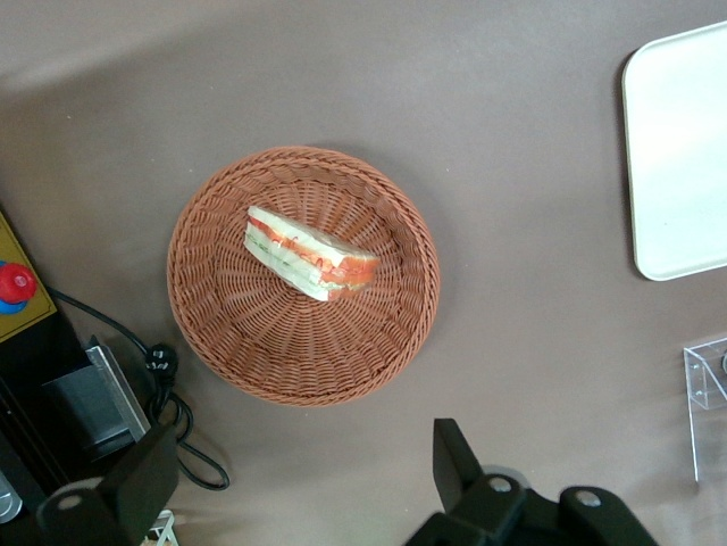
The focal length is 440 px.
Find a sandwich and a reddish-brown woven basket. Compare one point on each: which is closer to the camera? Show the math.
Sandwich: pixel (309, 254), depth: about 45.8 cm
Reddish-brown woven basket: pixel (227, 341), depth: about 51.1 cm
Comparison: 45.8 < 51.1
Answer: sandwich
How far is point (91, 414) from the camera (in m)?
0.51
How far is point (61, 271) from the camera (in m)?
0.52
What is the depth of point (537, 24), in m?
0.45
